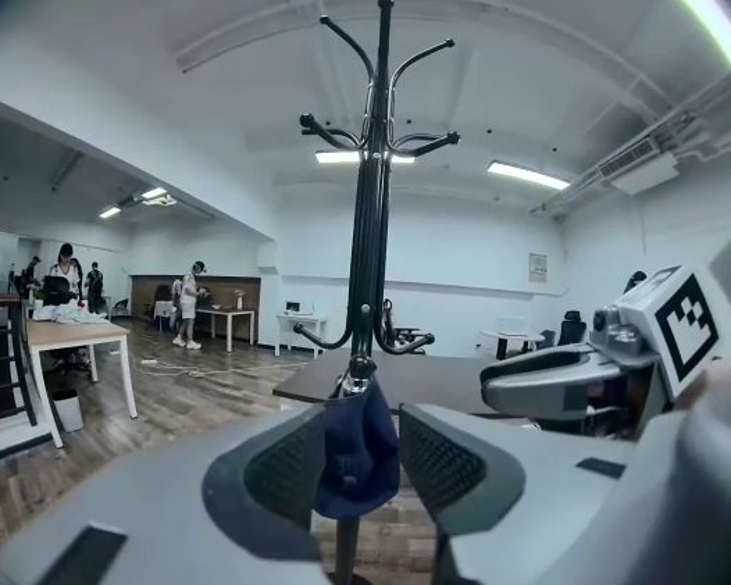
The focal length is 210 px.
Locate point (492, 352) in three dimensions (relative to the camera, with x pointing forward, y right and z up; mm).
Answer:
(3339, 2279, -1058)

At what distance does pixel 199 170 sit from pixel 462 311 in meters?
4.275

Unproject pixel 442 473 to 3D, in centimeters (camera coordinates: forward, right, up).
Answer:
(6.1, 2.9, -6.7)

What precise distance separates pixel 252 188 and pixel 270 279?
1.678m

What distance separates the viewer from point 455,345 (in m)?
3.419

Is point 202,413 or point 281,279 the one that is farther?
point 281,279

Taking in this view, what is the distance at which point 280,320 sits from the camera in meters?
3.668

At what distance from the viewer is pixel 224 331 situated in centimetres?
390.4

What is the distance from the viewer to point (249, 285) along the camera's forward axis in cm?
387.6

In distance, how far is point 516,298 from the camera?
10.763 feet

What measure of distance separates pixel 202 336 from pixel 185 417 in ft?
10.939

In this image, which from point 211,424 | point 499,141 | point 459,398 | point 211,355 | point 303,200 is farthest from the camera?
point 303,200

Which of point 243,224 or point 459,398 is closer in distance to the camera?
point 459,398

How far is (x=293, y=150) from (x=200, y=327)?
410.5cm

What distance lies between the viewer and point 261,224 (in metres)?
3.239

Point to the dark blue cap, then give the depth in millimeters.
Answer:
(356, 452), 199 millimeters

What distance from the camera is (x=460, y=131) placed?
2250 mm

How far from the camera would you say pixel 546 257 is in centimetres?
319.4
